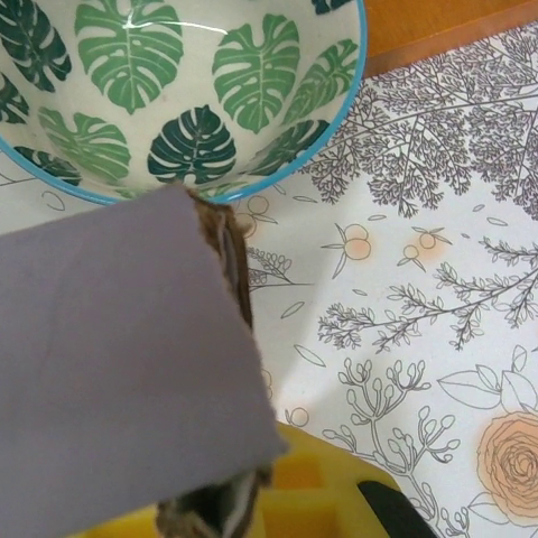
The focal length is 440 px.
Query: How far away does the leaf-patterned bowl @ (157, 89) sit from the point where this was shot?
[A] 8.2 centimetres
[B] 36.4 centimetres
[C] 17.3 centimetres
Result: [C] 17.3 centimetres
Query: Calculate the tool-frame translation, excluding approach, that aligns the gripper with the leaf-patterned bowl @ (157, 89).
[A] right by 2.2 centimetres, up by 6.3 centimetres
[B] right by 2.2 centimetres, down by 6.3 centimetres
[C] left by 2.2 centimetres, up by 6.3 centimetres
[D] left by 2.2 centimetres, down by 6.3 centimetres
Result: [C] left by 2.2 centimetres, up by 6.3 centimetres
